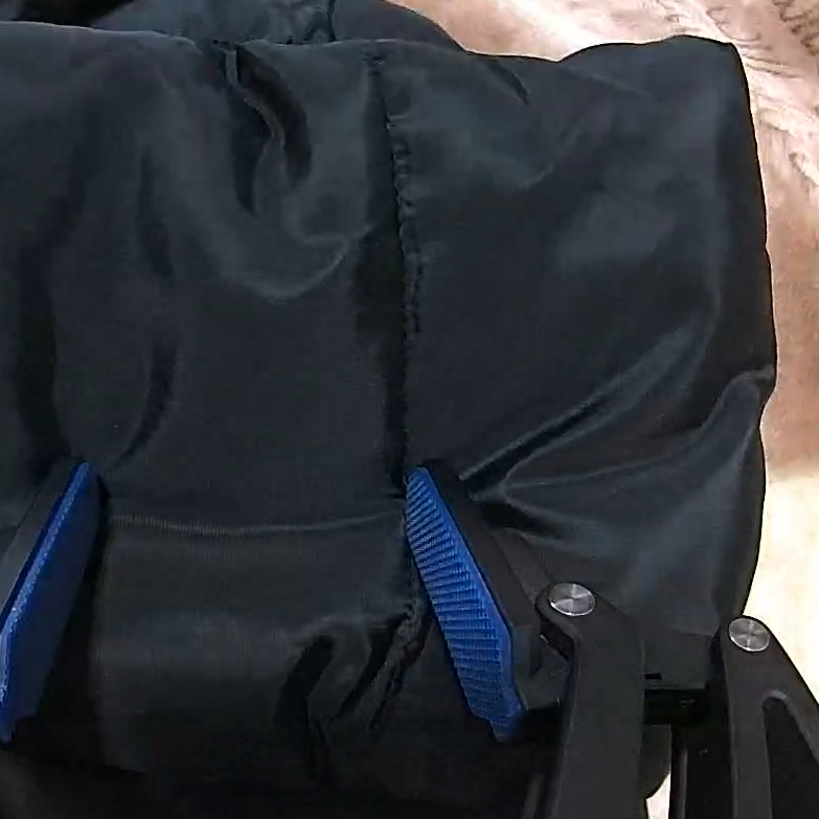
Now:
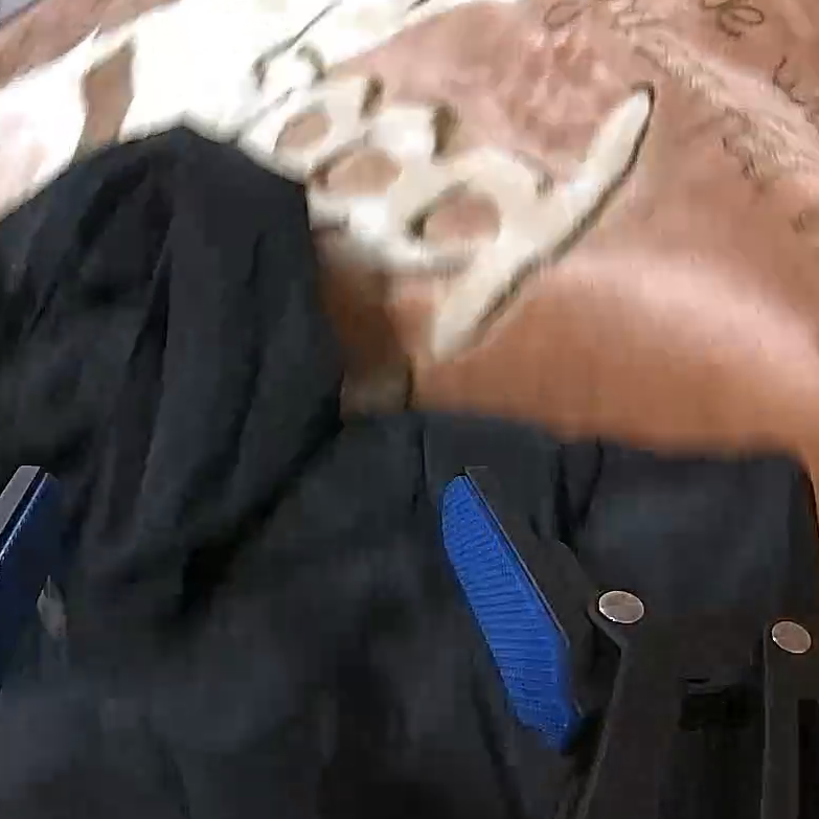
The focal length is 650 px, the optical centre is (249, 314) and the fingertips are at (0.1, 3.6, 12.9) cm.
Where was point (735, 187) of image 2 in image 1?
[657, 25]
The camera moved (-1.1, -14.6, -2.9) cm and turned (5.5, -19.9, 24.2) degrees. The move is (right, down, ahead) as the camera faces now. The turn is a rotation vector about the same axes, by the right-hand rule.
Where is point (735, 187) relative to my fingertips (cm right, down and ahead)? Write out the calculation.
In image 1: (657, 25)
Lens distortion: too large to triangulate
Estimated depth: about 21.6 cm
Right of the camera: about 20.8 cm
Down from the camera: about -5.4 cm
Offset = (right, down, depth) - fingertips = (20.8, -5.4, 21.6) - (0.1, 3.6, 12.9) = (20.7, -9.0, 8.7) cm
Would the fingertips close on that exact spot? no
